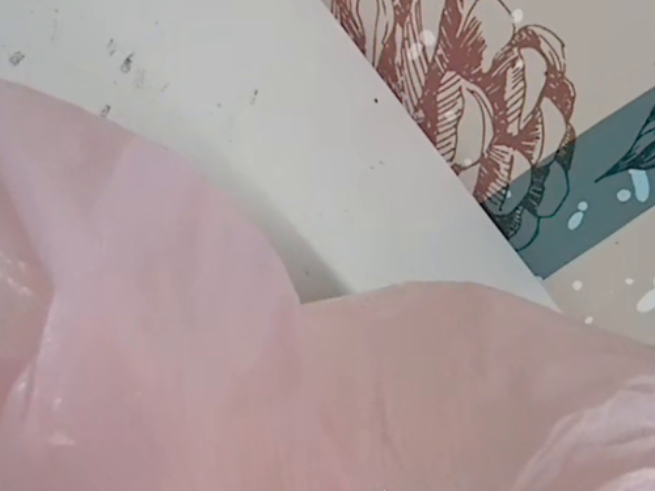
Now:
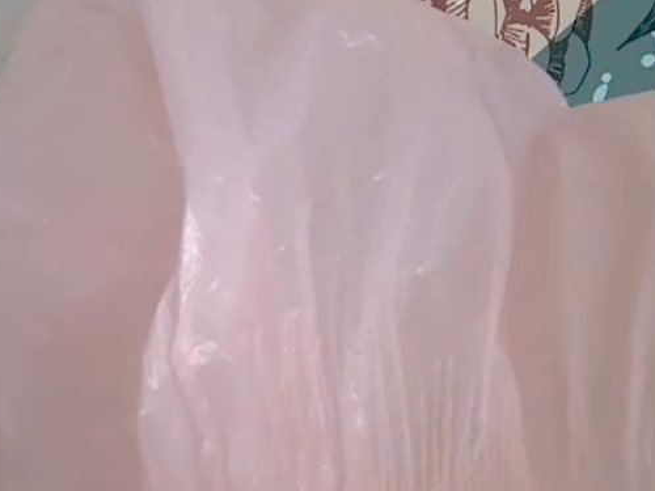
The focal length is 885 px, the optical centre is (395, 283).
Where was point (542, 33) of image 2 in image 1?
[526, 157]
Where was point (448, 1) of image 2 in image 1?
[440, 117]
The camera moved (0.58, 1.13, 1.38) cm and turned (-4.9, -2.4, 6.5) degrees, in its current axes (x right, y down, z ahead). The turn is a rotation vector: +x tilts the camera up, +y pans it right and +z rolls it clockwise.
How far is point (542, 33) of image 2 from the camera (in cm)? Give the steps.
In image 1: (526, 157)
Lens distortion: small, but non-square pixels can throw off triangulation
Depth ≈ 64.5 cm
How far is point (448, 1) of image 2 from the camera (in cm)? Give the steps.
In image 1: (440, 117)
Lens distortion: small, but non-square pixels can throw off triangulation
Depth ≈ 63.1 cm
